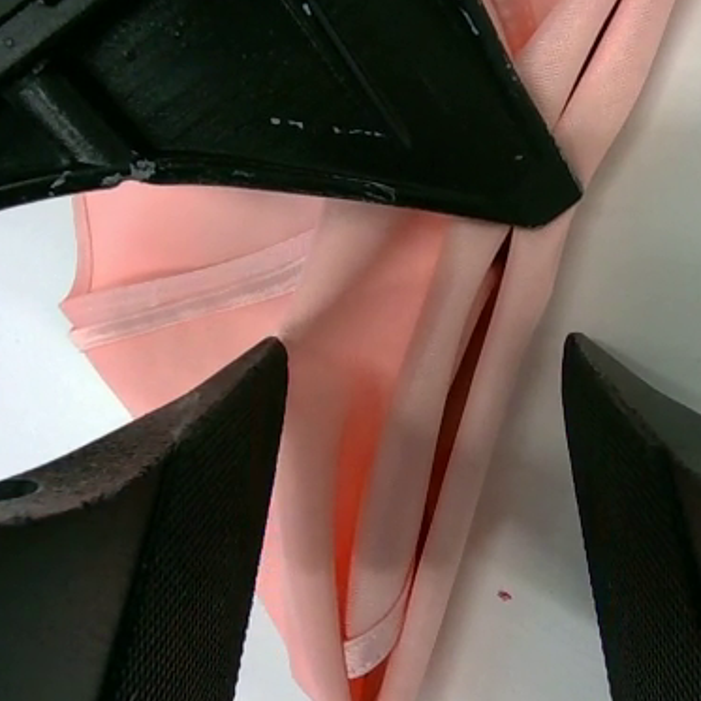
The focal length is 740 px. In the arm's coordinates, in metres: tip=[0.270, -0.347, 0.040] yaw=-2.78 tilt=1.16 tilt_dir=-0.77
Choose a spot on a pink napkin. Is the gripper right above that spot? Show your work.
Pink napkin: pixel (405, 312)
Where the gripper would land: (458, 351)
Error right in the picture ≈ -0.016 m
Error up in the picture ≈ 0.009 m
Picture right, in the arm's axes = (cos(yaw), sin(yaw)) = (cos(-2.78), sin(-2.78)) = (-0.935, -0.354)
Picture up, in the arm's axes = (-sin(yaw), cos(yaw)) = (0.354, -0.935)
Move = error right × picture right + error up × picture up = -0.016 × (-0.935, -0.354) + 0.009 × (0.354, -0.935) = (0.018, -0.003) m
Goal = tip + move = (0.270, -0.347) + (0.018, -0.003) = (0.288, -0.350) m
Length of the move = √(0.018² + (-0.003)²) = 0.018 m
Lined up (within 0.02 m)? 0.018 < 0.02, so yes
